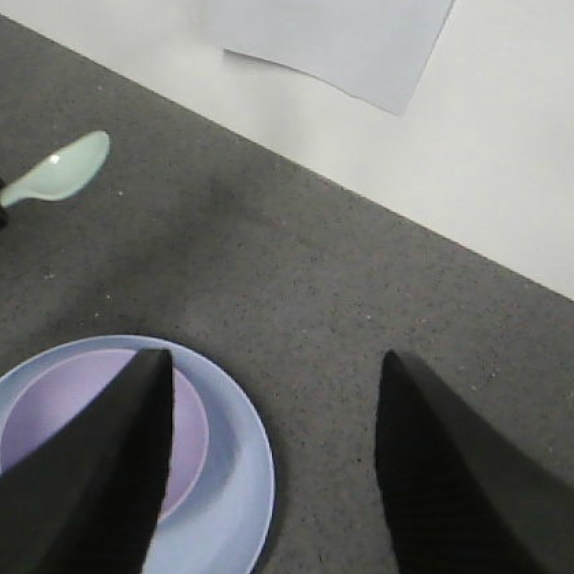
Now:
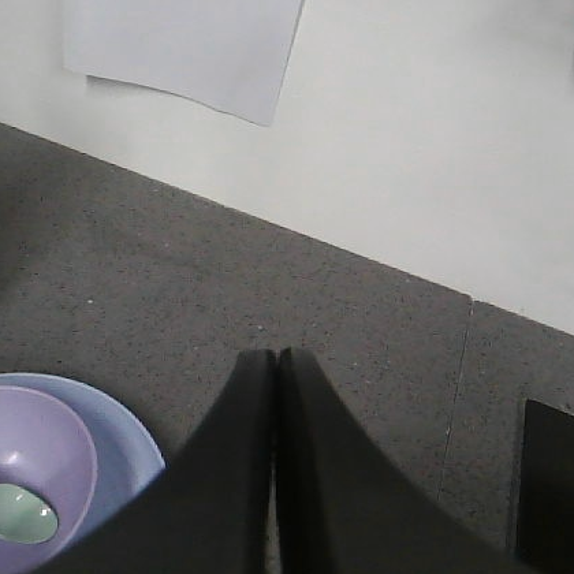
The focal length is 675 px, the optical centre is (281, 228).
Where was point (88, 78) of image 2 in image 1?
[224, 51]
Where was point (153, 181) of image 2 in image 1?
[276, 155]
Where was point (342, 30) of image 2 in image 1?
[493, 26]
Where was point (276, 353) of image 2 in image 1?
[383, 345]
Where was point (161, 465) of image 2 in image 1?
[264, 440]
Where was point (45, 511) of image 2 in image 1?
hidden
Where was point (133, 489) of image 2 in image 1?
[237, 462]
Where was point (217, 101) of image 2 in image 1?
[351, 85]
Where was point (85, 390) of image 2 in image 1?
[200, 360]
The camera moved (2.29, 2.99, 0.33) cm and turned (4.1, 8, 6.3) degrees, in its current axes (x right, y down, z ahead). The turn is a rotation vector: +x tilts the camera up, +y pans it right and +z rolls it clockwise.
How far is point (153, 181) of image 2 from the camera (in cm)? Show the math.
In image 1: (276, 155)
Lens distortion: small
Without the rotation = (276, 155) rotated by (-4.1, -8, -6.3) degrees = (176, 209)
Disparity in y = 209 - 181 = 28 px
Pixels from centre = 209 - 228 = -19 px
Depth = (focal length * move down - pixels from centre * move ahead) / disparity = (675 * 2.99 - (-19) * 0.33) / 28 = (2018.25 - (-6.27)) / 28 = 2024.52 / 28 = 72.3 cm
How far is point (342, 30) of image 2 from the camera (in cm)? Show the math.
In image 1: (493, 26)
Lens distortion: small
Without the rotation = (493, 26) rotated by (-4.1, -8, -6.3) degrees = (371, 67)
Disparity in y = 67 - 30 = 37 px
Pixels from centre = 67 - 228 = -161 px
Depth = (focal length * move down - pixels from centre * move ahead) / disparity = (675 * 2.99 - (-161) * 0.33) / 37 = (2018.25 - (-53.13)) / 37 = 2071.38 / 37 = 56.0 cm
